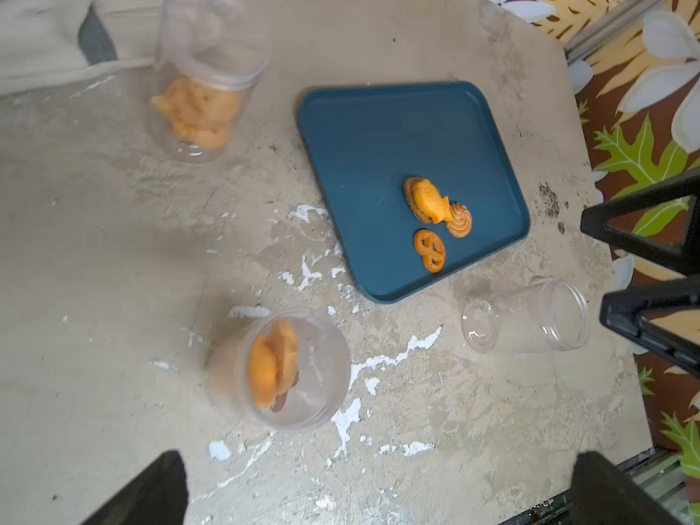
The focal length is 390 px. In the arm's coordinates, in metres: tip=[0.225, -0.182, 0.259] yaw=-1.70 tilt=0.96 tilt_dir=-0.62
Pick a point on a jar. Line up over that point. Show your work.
Jar: pixel (213, 54)
Spot straight below the gripper: (193, 425)
Error right in the picture ≈ -0.039 m (measured parallel to the ground, though from here the point appears right of the landing spot)
Error up in the picture ≈ 0.205 m
Picture right, in the arm's axes = (cos(yaw), sin(yaw)) = (cos(-1.70), sin(-1.70)) = (-0.129, -0.992)
Picture up, in the arm's axes = (-sin(yaw), cos(yaw)) = (0.992, -0.129)
Move = error right × picture right + error up × picture up = -0.039 × (-0.129, -0.992) + 0.205 × (0.992, -0.129) = (0.208, 0.012) m
New position = tip + move = (0.225, -0.182) + (0.208, 0.012) = (0.433, -0.170) m
Length of the move = √(0.208² + 0.012²) = 0.208 m
Lined up to begin with (within 0.02 m)? 0.208 ≥ 0.02, so no
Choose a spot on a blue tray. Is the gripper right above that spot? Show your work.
Blue tray: pixel (381, 136)
Spot straight below the gripper: (193, 425)
Error right in the picture ≈ 0.157 m
Error up in the picture ≈ 0.284 m
Picture right, in the arm's axes = (cos(yaw), sin(yaw)) = (cos(-1.70), sin(-1.70)) = (-0.129, -0.992)
Picture up, in the arm's axes = (-sin(yaw), cos(yaw)) = (0.992, -0.129)
Move = error right × picture right + error up × picture up = 0.157 × (-0.129, -0.992) + 0.284 × (0.992, -0.129) = (0.261, -0.192) m
New position = tip + move = (0.225, -0.182) + (0.261, -0.192) = (0.486, -0.374) m
Length of the move = √(0.261² + (-0.192)²) = 0.324 m
Lined up (within 0.02 m)? 0.324 ≥ 0.02, so no
